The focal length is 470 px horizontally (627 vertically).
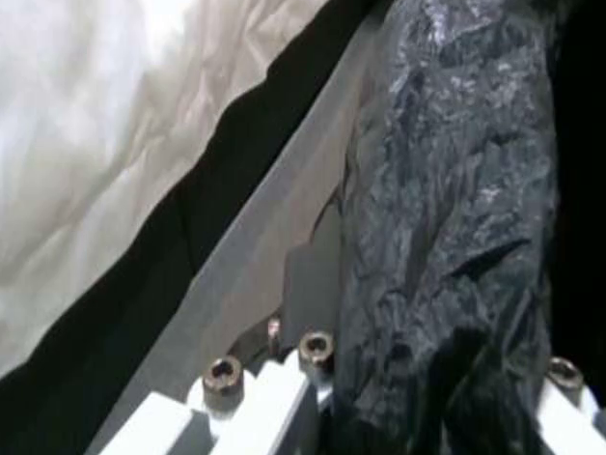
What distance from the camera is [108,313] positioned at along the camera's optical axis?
0.376 m

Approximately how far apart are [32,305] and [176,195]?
203 mm

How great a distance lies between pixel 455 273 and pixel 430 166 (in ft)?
0.056

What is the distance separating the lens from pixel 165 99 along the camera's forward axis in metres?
0.319

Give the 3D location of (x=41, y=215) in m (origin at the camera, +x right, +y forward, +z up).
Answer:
(-0.134, 0.244, 0.004)

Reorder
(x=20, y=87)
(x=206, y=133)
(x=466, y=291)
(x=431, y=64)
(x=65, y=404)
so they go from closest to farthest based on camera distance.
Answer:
(x=466, y=291) < (x=431, y=64) < (x=20, y=87) < (x=65, y=404) < (x=206, y=133)

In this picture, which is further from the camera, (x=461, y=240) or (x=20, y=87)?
(x=20, y=87)

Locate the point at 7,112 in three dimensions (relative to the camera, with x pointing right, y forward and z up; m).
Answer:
(-0.136, 0.218, 0.040)

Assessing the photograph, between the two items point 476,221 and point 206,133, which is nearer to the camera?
point 476,221

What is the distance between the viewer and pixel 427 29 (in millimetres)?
104

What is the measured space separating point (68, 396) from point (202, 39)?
22.0 cm

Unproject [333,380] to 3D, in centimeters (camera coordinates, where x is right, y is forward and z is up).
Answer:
(0.6, 9.0, -2.2)

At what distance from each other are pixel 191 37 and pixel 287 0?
0.209 meters

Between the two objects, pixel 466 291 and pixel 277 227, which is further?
pixel 277 227

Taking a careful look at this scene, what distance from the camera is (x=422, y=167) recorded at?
0.288 feet

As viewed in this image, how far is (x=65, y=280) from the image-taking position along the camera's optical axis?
0.274m

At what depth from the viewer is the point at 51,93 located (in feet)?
0.782

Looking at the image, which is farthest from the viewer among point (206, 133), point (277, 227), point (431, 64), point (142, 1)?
point (277, 227)

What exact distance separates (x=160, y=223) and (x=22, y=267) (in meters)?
0.191

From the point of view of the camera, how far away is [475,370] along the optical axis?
73 mm

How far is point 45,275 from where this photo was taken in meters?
0.260

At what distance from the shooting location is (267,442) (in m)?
0.071
